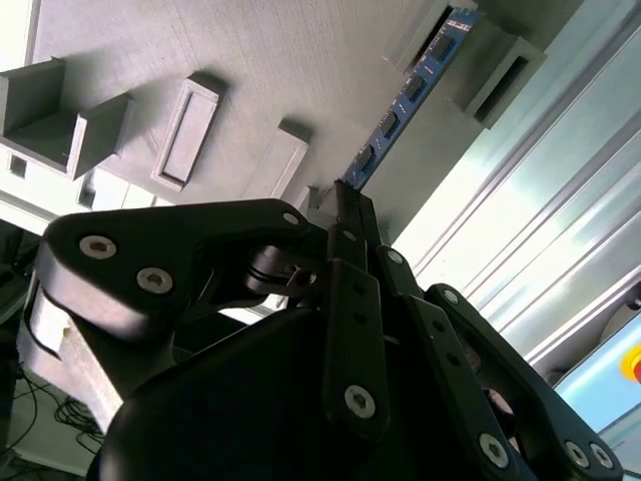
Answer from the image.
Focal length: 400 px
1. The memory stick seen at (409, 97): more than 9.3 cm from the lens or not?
yes
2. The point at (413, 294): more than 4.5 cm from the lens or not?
yes
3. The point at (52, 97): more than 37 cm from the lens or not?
no
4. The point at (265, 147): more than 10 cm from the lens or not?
yes
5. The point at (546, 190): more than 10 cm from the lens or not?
yes
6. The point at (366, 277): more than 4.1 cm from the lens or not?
yes
